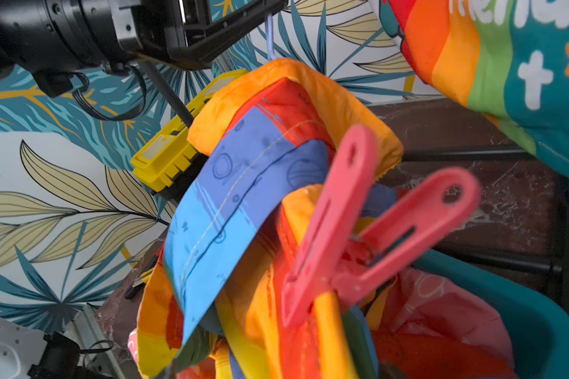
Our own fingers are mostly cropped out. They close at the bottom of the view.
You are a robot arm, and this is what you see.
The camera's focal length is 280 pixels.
Sideways move to line up with the rainbow-striped jacket @ (231, 200), please. Tell me briefly. Looks like 2.5 centimeters to the left.
For the next grasp on the basket @ (546, 320), shift left or shift right? Tell me briefly. Going by the photo, right.
need the TCP aimed at the rainbow-striped jacket @ (231, 200), camera frame up or down? Tell me briefly. Up from the camera's view.
Estimate how far from the lens the rainbow-striped jacket @ (231, 200) is. Tell me briefly. Close to 14.3 centimeters.
